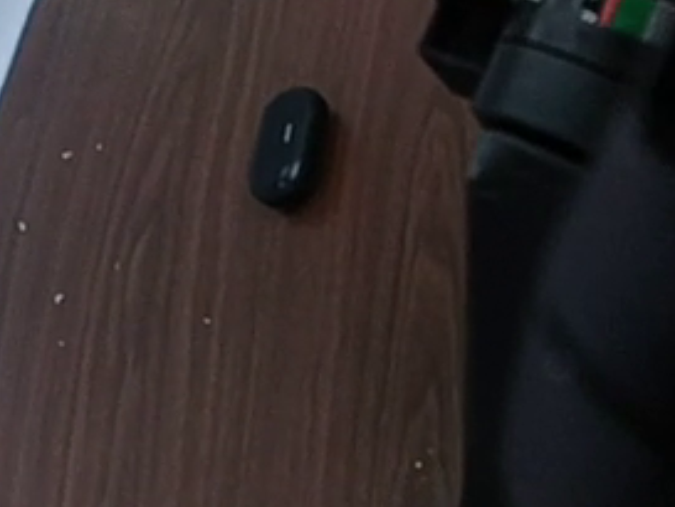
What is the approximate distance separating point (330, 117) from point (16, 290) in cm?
25.8

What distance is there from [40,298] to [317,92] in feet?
0.77

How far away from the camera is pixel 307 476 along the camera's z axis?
0.36m

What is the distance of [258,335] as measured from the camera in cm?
40.9

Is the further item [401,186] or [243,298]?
[243,298]

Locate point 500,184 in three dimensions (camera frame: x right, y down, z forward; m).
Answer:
(0.018, -0.008, 0.091)

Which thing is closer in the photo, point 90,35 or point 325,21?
point 325,21

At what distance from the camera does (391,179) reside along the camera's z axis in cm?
40.1

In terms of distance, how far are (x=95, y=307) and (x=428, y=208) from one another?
22.2 centimetres

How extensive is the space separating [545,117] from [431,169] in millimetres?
306

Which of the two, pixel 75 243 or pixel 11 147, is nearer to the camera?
pixel 75 243

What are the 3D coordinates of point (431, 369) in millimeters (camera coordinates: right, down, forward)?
(40, 49, 350)

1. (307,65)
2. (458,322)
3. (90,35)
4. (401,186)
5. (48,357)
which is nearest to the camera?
(458,322)

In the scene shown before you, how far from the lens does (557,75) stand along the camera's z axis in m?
0.09

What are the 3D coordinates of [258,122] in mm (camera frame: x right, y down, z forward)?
(-46, -74, 471)

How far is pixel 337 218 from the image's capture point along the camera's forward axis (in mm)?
410

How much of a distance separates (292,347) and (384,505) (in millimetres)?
93

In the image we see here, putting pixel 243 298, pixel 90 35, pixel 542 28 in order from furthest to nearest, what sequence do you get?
pixel 90 35 → pixel 243 298 → pixel 542 28

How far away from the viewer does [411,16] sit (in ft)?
1.44

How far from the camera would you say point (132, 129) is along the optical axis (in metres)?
0.54

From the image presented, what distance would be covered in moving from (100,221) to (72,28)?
213mm

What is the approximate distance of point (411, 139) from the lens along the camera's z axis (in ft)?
1.32

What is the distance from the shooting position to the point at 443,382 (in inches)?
13.51
